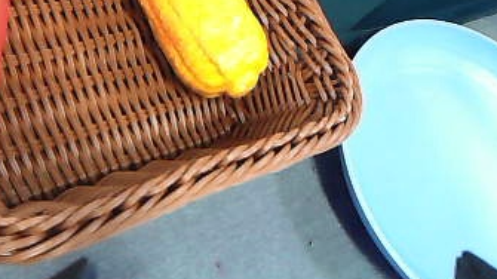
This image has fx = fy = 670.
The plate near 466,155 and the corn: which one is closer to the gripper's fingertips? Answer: The corn
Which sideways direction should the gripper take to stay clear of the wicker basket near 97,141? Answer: Right
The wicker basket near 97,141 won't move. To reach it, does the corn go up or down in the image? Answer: Down
